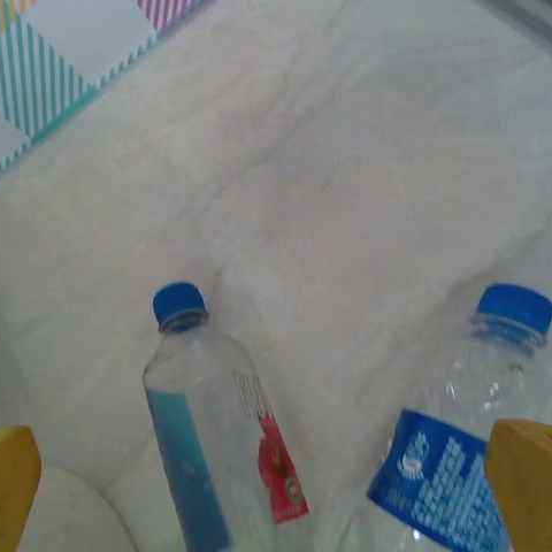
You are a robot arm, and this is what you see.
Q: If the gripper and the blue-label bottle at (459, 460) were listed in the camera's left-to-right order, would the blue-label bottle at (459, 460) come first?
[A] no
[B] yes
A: A
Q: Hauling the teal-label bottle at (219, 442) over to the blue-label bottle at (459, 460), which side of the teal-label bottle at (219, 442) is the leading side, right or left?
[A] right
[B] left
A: A
